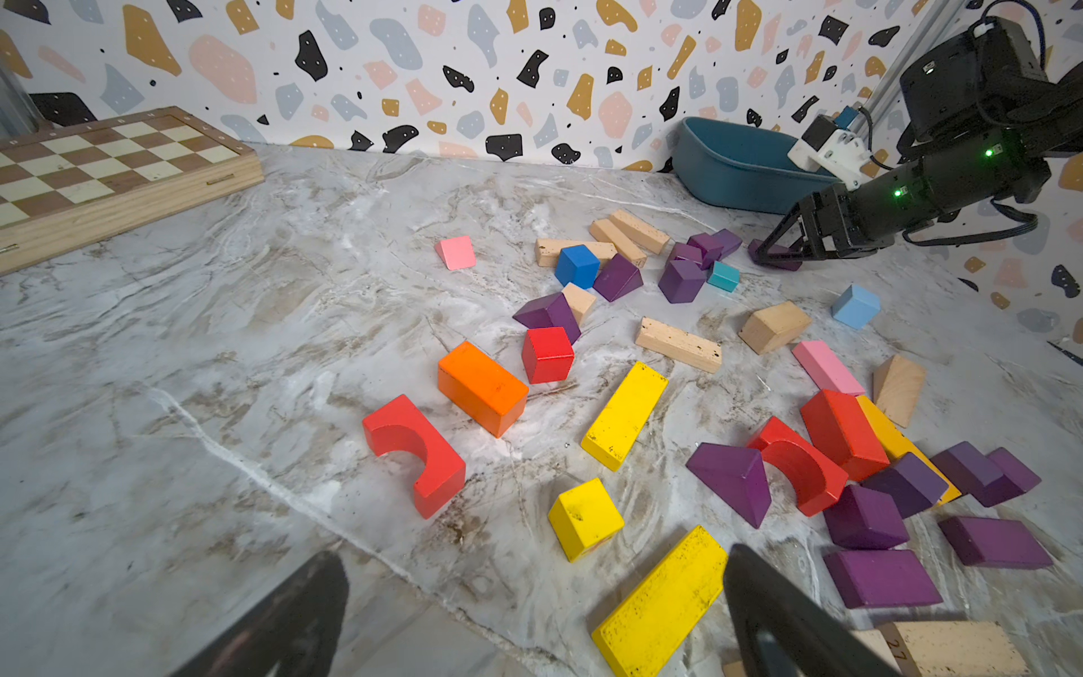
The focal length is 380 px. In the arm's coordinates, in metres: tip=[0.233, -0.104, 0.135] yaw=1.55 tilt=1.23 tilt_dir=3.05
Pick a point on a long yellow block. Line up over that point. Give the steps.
Long yellow block: at (645, 631)
Going straight down, the gripper lands at: (486, 645)
Gap right in the image: about 0.075 m
Gap up in the image: about 0.006 m
Image right, in the arm's axes = (cos(yaw), sin(yaw)) = (cos(1.55), sin(1.55)) = (0.021, 1.000)
Image up, in the arm's axes = (-sin(yaw), cos(yaw)) = (-1.000, 0.021)
Move = gap right * image right + gap up * image up = 0.075 * (0.021, 1.000) + 0.006 * (-1.000, 0.021) = (-0.004, 0.075) m
Goal = tip + move = (0.233, -0.104) + (-0.004, 0.075) = (0.229, -0.029) m
Length of the move = sqrt((-0.004)^2 + 0.075^2) = 0.075 m
Lined up already (within 0.02 m)? 0.075 >= 0.02, so no
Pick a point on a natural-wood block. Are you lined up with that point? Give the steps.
Natural-wood block: at (900, 374)
Going straight down, the gripper lands at: (486, 645)
Gap right in the image: about 0.367 m
Gap up in the image: about 0.200 m
Image right, in the arm's axes = (cos(yaw), sin(yaw)) = (cos(1.55), sin(1.55)) = (0.021, 1.000)
Image up, in the arm's axes = (-sin(yaw), cos(yaw)) = (-1.000, 0.021)
Move = gap right * image right + gap up * image up = 0.367 * (0.021, 1.000) + 0.200 * (-1.000, 0.021) = (-0.192, 0.371) m
Goal = tip + move = (0.233, -0.104) + (-0.192, 0.371) = (0.041, 0.267) m
Length of the move = sqrt((-0.192)^2 + 0.371^2) = 0.418 m
Lined up (within 0.02 m)? 0.418 >= 0.02, so no
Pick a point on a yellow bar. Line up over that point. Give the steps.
Yellow bar: at (897, 445)
Going straight down, the gripper lands at: (486, 645)
Gap right in the image: about 0.313 m
Gap up in the image: about 0.128 m
Image right, in the arm's axes = (cos(yaw), sin(yaw)) = (cos(1.55), sin(1.55)) = (0.021, 1.000)
Image up, in the arm's axes = (-sin(yaw), cos(yaw)) = (-1.000, 0.021)
Move = gap right * image right + gap up * image up = 0.313 * (0.021, 1.000) + 0.128 * (-1.000, 0.021) = (-0.121, 0.316) m
Goal = tip + move = (0.233, -0.104) + (-0.121, 0.316) = (0.112, 0.212) m
Length of the move = sqrt((-0.121)^2 + 0.316^2) = 0.338 m
Lined up already (within 0.02 m)? 0.338 >= 0.02, so no
